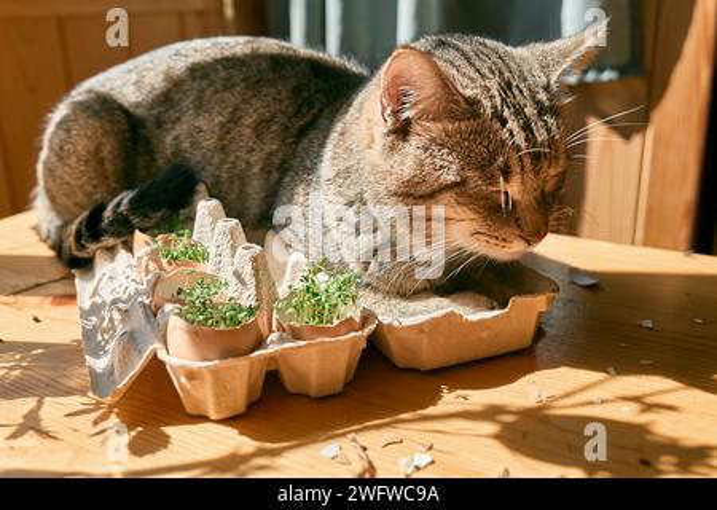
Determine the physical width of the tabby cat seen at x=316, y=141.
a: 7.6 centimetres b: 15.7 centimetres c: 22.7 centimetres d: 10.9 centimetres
b
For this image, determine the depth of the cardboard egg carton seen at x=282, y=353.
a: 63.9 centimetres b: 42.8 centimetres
a
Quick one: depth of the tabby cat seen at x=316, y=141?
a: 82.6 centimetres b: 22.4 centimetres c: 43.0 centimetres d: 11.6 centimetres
a
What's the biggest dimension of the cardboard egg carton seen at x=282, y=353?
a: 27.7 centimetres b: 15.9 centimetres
a
